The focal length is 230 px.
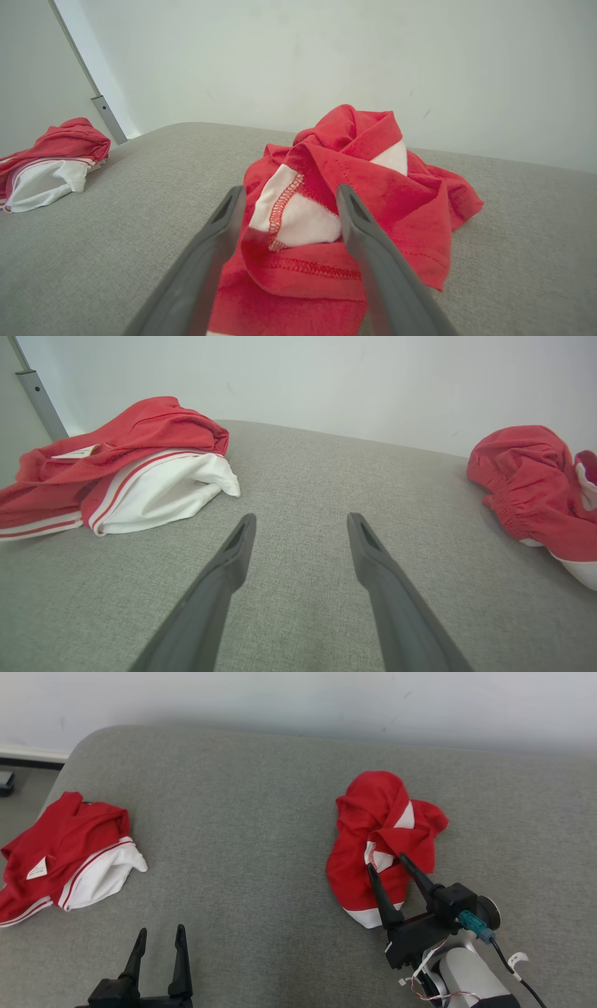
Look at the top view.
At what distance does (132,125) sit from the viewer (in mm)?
1010

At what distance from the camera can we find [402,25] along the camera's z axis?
0.380 meters

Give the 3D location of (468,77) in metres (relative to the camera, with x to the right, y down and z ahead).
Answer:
(0.283, -0.183, 0.369)

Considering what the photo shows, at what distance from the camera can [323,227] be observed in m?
0.133

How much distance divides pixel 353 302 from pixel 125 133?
122.3cm

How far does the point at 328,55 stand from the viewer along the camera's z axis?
0.463m

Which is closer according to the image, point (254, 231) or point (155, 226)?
point (254, 231)

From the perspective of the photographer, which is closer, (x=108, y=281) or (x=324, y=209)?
(x=324, y=209)

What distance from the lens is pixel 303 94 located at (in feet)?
1.751

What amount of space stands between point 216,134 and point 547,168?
18.89 inches

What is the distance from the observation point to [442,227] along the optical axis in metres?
0.126

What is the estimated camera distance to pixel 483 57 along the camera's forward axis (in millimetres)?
347

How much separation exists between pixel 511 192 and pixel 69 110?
4.099 feet

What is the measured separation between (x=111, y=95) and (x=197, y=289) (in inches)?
50.39

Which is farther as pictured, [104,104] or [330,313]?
[104,104]

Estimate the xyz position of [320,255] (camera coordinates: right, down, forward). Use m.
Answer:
(0.012, 0.038, 0.126)

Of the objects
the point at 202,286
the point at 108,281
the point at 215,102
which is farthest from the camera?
the point at 215,102

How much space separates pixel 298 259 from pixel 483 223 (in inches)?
6.41

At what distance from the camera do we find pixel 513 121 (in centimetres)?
36.8

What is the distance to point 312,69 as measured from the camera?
494 millimetres

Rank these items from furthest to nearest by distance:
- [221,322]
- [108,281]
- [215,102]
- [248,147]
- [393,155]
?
[215,102], [248,147], [108,281], [393,155], [221,322]

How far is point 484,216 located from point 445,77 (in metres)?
0.307

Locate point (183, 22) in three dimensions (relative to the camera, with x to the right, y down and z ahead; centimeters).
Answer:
(-31.2, -44.1, 59.6)
